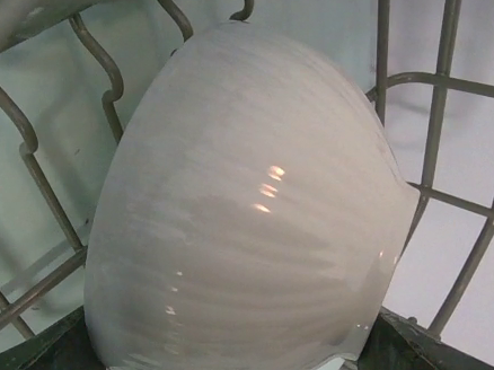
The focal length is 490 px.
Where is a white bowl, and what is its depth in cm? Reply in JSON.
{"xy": [246, 213], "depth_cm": 10.5}
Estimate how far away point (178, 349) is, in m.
0.115
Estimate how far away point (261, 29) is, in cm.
11.8
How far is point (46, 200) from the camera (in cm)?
14.6
